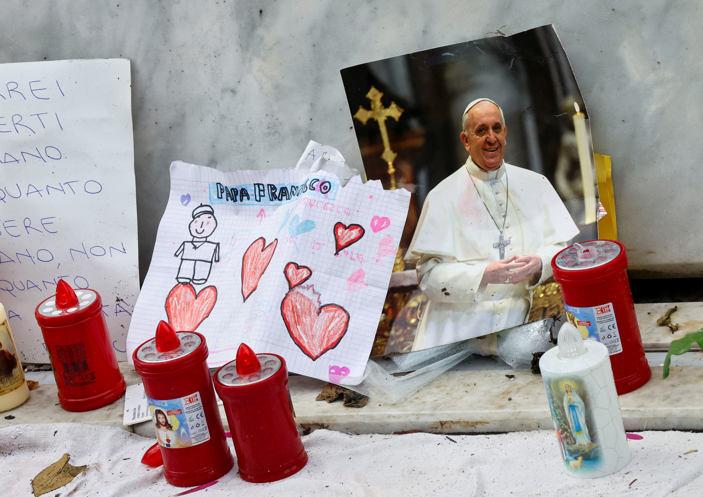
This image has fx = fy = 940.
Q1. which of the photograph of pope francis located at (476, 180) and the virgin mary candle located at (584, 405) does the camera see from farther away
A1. The photograph of pope francis.

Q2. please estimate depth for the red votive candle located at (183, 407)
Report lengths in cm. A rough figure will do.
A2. Around 93 cm.

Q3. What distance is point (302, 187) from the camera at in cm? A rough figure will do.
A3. Around 117 cm.

